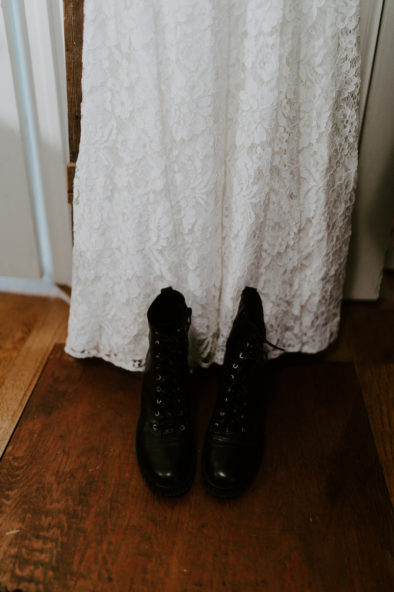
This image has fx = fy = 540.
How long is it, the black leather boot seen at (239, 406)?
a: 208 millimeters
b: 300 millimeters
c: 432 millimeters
b
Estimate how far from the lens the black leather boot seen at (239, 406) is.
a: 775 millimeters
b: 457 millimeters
a
